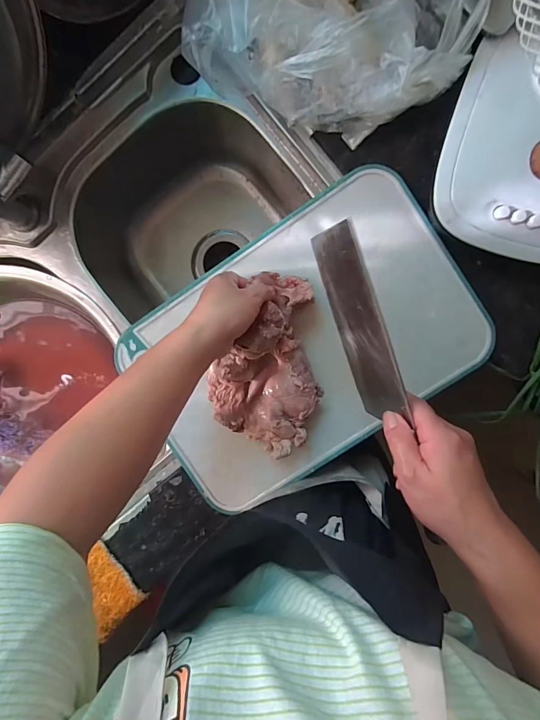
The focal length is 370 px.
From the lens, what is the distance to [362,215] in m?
0.433

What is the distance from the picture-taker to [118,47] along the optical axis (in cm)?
44.8

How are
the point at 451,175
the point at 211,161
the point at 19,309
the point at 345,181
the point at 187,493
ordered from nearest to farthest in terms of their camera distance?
the point at 451,175 → the point at 345,181 → the point at 187,493 → the point at 19,309 → the point at 211,161

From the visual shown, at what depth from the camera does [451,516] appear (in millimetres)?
278

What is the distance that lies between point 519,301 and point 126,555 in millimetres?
588

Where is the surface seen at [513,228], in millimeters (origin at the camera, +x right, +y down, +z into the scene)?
(259, -140, 396)

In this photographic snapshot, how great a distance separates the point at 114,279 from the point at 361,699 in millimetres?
596

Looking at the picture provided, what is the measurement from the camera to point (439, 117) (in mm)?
411

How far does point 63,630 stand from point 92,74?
1.854 ft

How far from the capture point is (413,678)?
0.175 metres

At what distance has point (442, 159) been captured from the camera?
38.9 centimetres

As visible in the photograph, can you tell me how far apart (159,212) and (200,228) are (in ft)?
0.231

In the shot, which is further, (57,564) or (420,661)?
(57,564)

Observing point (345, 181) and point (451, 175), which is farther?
point (345, 181)

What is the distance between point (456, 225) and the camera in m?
0.403

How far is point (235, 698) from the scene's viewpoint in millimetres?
186

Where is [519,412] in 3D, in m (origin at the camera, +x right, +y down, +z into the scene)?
(0.307, 0.065, 0.458)

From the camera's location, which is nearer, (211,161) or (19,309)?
(19,309)

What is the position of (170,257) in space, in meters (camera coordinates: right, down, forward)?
(-0.170, -0.175, 0.639)

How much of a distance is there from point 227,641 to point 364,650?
7.5 cm

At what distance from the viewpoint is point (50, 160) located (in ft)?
1.488

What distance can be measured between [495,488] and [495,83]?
771 mm

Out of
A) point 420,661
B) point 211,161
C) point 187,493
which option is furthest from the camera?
point 211,161
